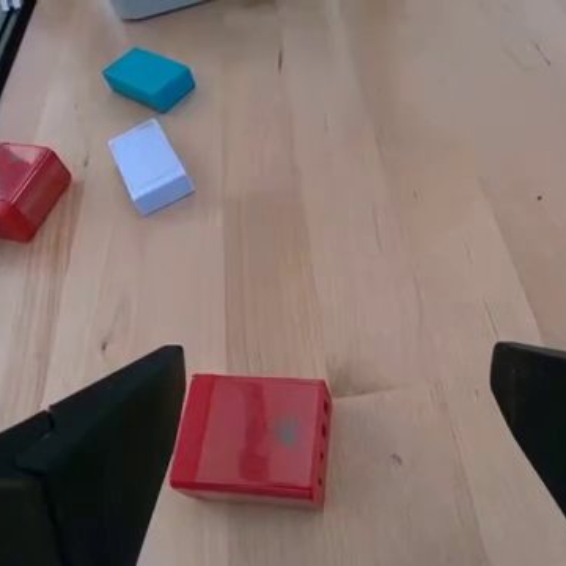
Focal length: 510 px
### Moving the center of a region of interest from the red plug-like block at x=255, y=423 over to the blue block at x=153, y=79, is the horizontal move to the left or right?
left

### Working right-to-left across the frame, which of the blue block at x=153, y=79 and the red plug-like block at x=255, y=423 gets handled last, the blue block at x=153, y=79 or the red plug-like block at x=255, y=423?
the blue block

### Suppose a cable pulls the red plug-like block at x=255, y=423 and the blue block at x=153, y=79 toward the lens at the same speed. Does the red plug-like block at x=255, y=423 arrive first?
yes

